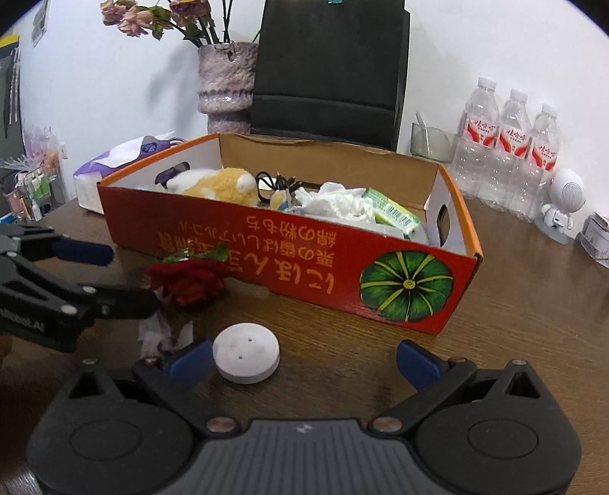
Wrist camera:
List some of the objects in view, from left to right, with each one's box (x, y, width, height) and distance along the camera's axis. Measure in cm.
1. purple tissue pack: [73, 136, 98, 78], 28.2 cm
2. red cardboard box: [99, 134, 383, 200], 16.7 cm
3. crumpled white tissue: [138, 288, 55, 71], 16.9 cm
4. red artificial rose: [146, 258, 84, 48], 17.4 cm
5. yellow and white plush toy: [167, 168, 92, 38], 25.1 cm
6. stone flower vase: [198, 42, 60, 92], 40.9 cm
7. white round disc: [213, 323, 67, 61], 15.8 cm
8. crumpled white tissue: [294, 182, 82, 42], 22.8 cm
9. glass cup: [410, 122, 49, 43], 41.9 cm
10. clear plastic bottle: [451, 77, 48, 121], 35.0 cm
11. clear plastic bottle: [479, 89, 52, 122], 40.9 cm

